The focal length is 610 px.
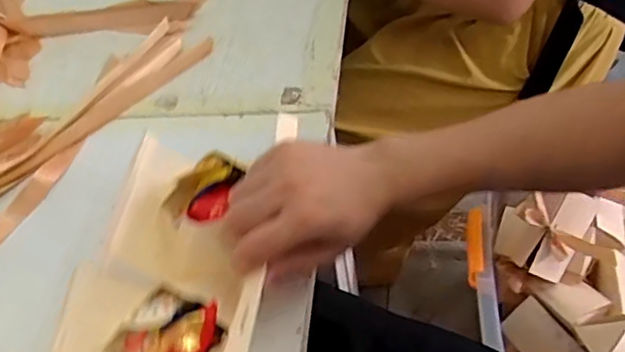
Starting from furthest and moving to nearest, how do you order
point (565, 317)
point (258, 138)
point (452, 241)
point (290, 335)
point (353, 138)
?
point (452, 241) → point (353, 138) → point (565, 317) → point (258, 138) → point (290, 335)

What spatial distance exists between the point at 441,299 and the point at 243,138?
79.2 cm

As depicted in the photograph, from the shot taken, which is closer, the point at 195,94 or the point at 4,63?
the point at 195,94

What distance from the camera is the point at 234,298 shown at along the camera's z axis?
0.443 m

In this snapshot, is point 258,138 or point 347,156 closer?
point 347,156

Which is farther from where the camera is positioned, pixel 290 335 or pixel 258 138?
pixel 258 138

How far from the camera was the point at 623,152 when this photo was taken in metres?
0.489

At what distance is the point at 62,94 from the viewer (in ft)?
2.268

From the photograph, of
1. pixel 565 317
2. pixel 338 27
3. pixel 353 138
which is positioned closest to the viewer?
pixel 338 27

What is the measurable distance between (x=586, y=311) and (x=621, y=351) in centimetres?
6.7

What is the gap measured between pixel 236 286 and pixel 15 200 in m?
0.286

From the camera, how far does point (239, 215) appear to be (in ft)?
1.454

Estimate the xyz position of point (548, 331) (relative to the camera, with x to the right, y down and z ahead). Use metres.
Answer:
(0.332, 0.219, 0.853)

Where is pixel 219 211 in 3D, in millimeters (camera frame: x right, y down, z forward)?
(-75, 29, 490)

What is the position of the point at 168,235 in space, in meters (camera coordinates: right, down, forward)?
(-0.121, 0.050, 0.511)

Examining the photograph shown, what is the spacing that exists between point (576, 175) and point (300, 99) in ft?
0.915

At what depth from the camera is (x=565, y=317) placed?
0.833 m

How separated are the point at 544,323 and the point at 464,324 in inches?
15.67

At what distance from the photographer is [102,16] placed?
30.24 inches

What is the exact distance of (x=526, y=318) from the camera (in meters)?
0.872

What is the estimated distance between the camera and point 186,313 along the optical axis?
0.437 metres

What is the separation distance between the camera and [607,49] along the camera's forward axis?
906 millimetres
